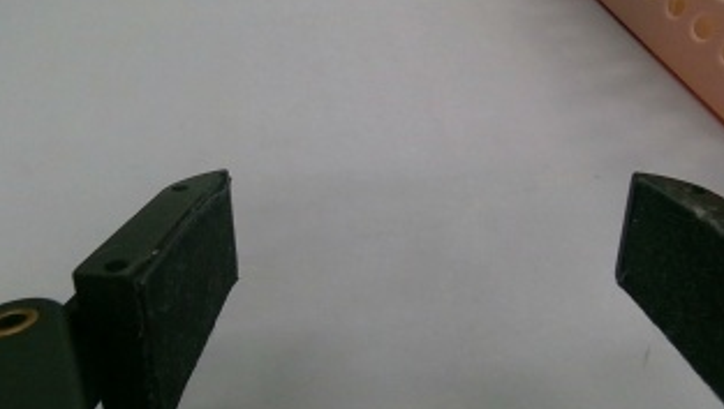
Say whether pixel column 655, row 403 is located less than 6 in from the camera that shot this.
Yes
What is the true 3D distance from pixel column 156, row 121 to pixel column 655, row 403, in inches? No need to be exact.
7
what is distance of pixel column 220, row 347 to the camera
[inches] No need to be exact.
5
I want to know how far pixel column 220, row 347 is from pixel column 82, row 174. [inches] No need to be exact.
3
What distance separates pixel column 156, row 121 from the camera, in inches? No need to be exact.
7
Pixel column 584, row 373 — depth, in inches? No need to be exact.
5
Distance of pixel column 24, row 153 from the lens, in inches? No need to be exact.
6
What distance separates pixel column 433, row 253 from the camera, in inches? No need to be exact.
6
